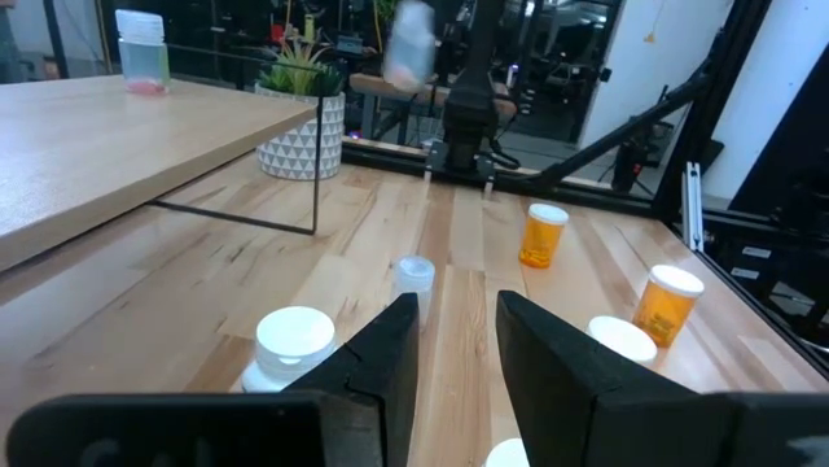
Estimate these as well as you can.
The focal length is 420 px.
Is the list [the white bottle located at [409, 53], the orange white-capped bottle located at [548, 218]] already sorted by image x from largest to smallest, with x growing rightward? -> No.
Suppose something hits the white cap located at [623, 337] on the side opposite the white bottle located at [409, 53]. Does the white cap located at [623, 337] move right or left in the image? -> Left.
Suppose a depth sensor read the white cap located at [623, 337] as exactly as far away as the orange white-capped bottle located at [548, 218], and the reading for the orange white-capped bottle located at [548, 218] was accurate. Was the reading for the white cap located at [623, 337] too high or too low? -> Too high.
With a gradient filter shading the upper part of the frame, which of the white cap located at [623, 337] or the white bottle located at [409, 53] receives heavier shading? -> The white bottle.
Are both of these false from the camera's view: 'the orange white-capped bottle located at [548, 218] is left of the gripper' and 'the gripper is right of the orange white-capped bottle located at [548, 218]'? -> Yes.
